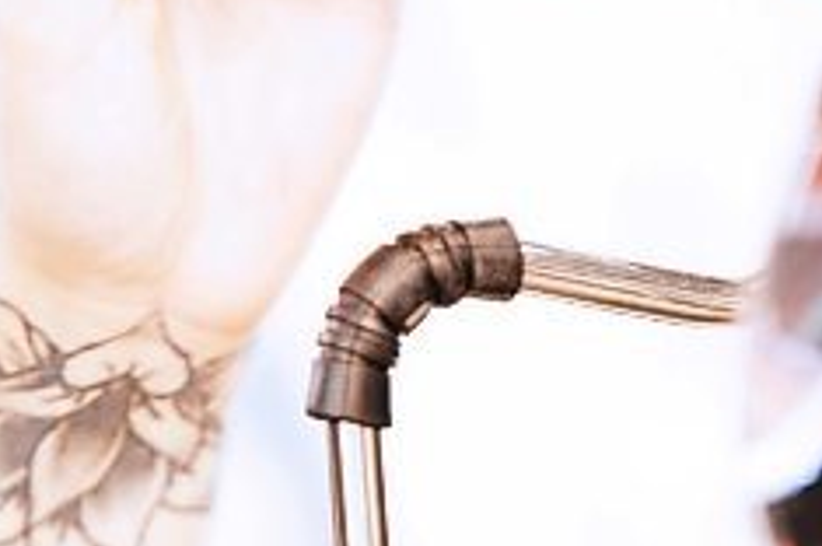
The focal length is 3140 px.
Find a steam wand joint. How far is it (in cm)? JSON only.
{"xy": [404, 309], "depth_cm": 58.4}
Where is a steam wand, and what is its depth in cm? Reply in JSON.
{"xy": [376, 355], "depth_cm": 57.8}
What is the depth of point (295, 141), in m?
0.71
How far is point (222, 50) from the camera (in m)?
0.69
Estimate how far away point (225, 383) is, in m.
0.77
